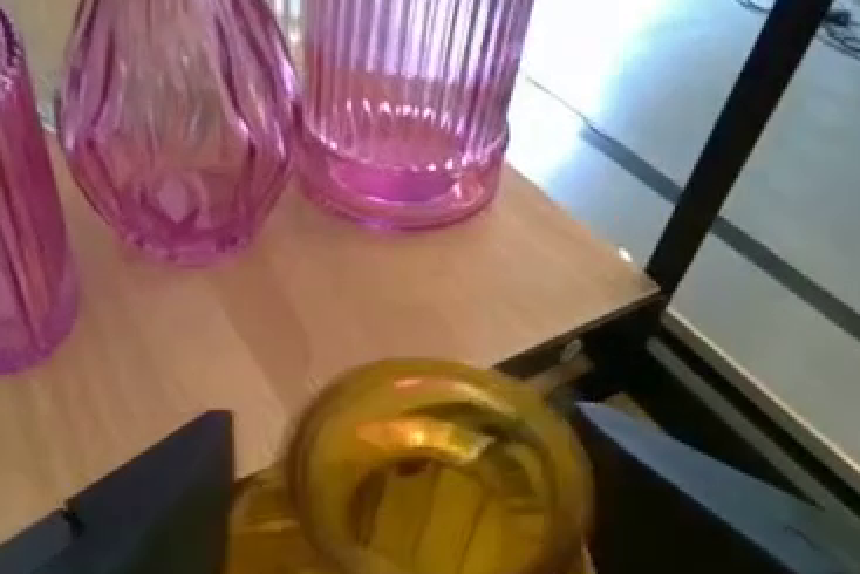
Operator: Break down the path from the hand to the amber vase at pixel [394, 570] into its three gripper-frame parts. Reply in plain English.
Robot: In the tool frame, the amber vase at pixel [394, 570] is offset from the fingertips by 0.003 metres to the left, 0.006 metres down and 0.022 metres back.
